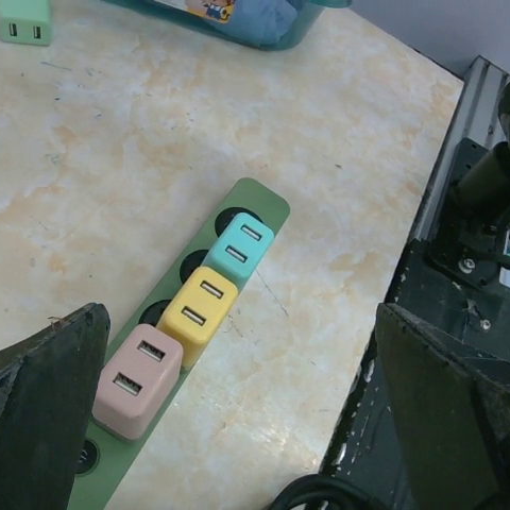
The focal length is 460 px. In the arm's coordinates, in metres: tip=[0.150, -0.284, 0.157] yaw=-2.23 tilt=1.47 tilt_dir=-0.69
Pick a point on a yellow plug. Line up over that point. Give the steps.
Yellow plug: at (203, 302)
Spot straight below the gripper: (169, 425)
Error right in the image ≈ 0.002 m
Error up in the image ≈ 0.040 m
Image right, in the arm's axes = (cos(yaw), sin(yaw)) = (cos(-2.23), sin(-2.23)) = (-0.612, -0.790)
Image up, in the arm's axes = (-sin(yaw), cos(yaw)) = (0.790, -0.612)
Move = error right × image right + error up × image up = 0.002 × (-0.612, -0.790) + 0.040 × (0.790, -0.612) = (0.030, -0.026) m
New position = tip + move = (0.150, -0.284) + (0.030, -0.026) = (0.180, -0.310) m
Length of the move = √(0.030² + (-0.026)²) = 0.040 m
Lined up before the move (within 0.02 m)? 0.040 ≥ 0.02, so no
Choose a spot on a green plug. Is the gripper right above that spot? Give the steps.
Green plug: at (28, 27)
Spot straight below the gripper: (169, 425)
Error right in the image ≈ -0.146 m
Error up in the image ≈ 0.295 m
Image right, in the arm's axes = (cos(yaw), sin(yaw)) = (cos(-2.23), sin(-2.23)) = (-0.612, -0.790)
Image up, in the arm's axes = (-sin(yaw), cos(yaw)) = (0.790, -0.612)
Move = error right × image right + error up × image up = -0.146 × (-0.612, -0.790) + 0.295 × (0.790, -0.612) = (0.322, -0.065) m
New position = tip + move = (0.150, -0.284) + (0.322, -0.065) = (0.472, -0.349) m
Length of the move = √(0.322² + (-0.065)²) = 0.328 m
Lined up (within 0.02 m)? 0.328 ≥ 0.02, so no
